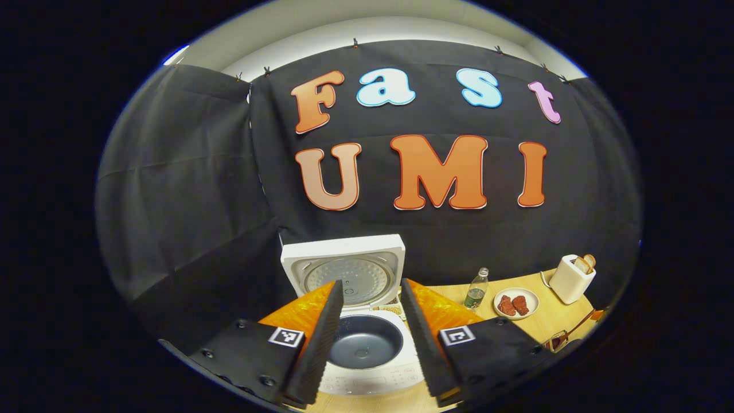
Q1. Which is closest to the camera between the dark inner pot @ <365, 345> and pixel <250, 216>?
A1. Of the dark inner pot @ <365, 345> and pixel <250, 216>, the one in front from the camera's view is the dark inner pot @ <365, 345>.

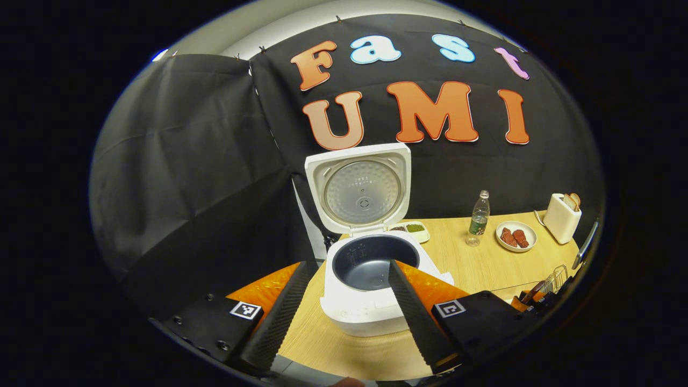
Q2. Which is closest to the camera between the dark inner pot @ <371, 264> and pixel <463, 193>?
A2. Of the dark inner pot @ <371, 264> and pixel <463, 193>, the one in front from the camera's view is the dark inner pot @ <371, 264>.

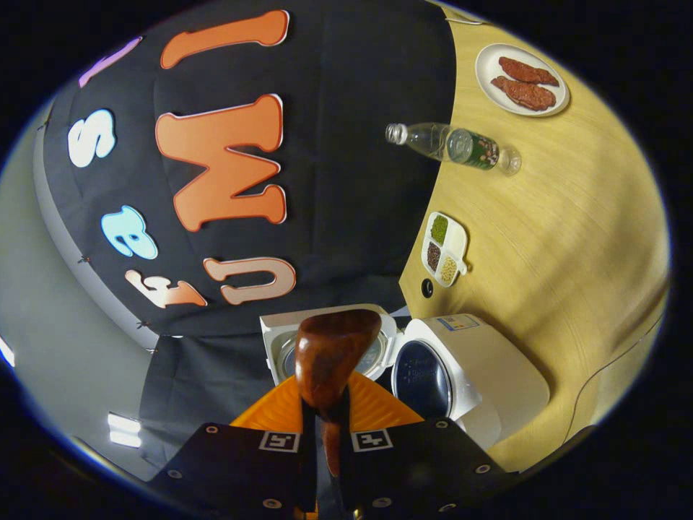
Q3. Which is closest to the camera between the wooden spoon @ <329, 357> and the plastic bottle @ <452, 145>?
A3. Of the wooden spoon @ <329, 357> and the plastic bottle @ <452, 145>, the one in front from the camera's view is the wooden spoon.

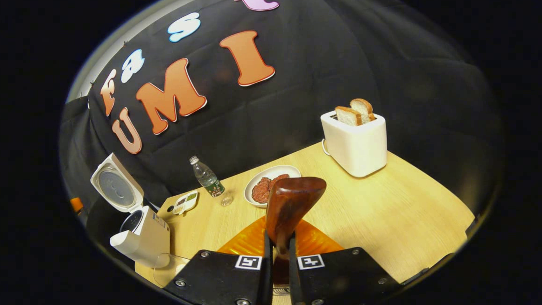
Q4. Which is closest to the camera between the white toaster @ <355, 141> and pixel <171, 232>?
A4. Of the white toaster @ <355, 141> and pixel <171, 232>, the one in front from the camera's view is the white toaster @ <355, 141>.

